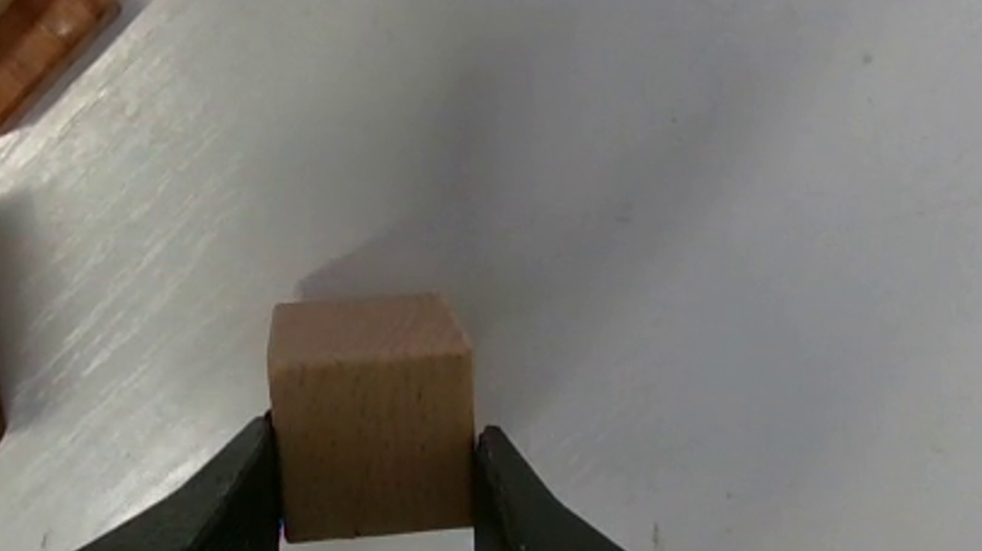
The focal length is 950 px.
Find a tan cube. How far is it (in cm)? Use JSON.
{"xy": [374, 371], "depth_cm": 13.5}
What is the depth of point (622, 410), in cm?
18.2
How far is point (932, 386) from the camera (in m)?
0.187
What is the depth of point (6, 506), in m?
0.175
